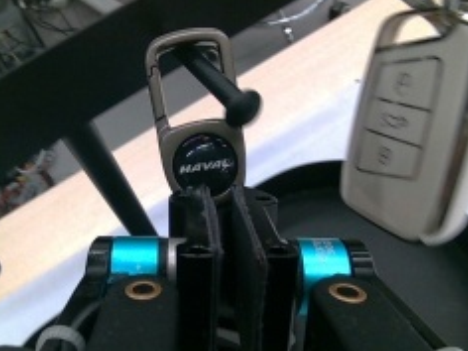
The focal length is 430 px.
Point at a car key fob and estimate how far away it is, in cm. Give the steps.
Position in the image: (435, 84)
Opposite edges: (397, 234), (453, 11)
Size in pixels = √((453 - 397)² + (234 - 11)²) = 230 px
Real size ≈ 6.2 cm
Depth = focal length × real size / size in pixels = 430 × 6.2 / 230 = 11.6 cm
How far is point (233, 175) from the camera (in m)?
0.113
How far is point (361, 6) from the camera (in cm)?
39.3
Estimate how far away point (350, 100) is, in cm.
31.8
